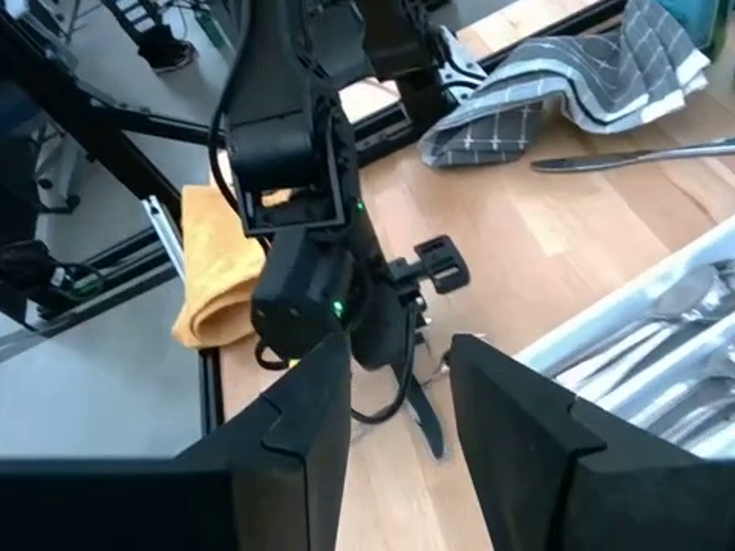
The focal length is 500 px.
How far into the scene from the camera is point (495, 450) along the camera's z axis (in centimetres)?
8.2

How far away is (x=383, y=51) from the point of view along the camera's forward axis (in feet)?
1.805

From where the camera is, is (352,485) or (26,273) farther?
(26,273)

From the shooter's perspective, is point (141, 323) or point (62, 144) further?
point (62, 144)

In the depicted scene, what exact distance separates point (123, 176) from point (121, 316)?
1636 mm

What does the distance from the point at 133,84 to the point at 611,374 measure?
3289 millimetres

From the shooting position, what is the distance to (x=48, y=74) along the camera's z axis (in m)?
0.485

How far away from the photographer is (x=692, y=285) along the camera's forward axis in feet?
1.306

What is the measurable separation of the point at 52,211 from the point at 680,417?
304.1cm

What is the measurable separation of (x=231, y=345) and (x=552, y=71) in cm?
47.0

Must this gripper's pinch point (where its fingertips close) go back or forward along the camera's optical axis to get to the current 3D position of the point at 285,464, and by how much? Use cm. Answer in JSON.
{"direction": "back", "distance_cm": 5.4}

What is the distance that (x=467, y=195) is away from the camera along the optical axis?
23.09 inches

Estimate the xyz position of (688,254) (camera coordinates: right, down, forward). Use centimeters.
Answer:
(26.0, -1.7, 40.7)

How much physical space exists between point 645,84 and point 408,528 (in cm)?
49.9

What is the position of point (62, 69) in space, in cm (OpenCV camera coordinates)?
(-30.6, -20.7, 49.0)

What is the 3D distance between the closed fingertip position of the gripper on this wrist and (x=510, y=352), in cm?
37.9

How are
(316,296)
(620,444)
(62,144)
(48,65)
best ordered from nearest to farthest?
1. (620,444)
2. (316,296)
3. (48,65)
4. (62,144)

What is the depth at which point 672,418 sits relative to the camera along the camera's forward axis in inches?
14.57

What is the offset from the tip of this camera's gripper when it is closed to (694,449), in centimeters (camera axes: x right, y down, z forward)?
(22.0, 10.2, 23.9)

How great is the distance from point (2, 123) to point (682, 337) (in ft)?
9.686

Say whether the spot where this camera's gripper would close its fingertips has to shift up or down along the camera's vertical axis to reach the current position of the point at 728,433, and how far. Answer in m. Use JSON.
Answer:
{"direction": "down", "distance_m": 0.091}

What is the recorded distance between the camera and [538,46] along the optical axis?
0.556 metres

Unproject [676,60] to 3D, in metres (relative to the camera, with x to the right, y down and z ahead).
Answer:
(0.313, -0.218, 0.508)

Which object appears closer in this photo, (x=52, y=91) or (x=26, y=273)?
(x=52, y=91)

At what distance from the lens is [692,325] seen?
395 millimetres

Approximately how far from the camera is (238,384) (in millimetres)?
557

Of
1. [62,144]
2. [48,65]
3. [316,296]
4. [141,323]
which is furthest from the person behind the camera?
[62,144]
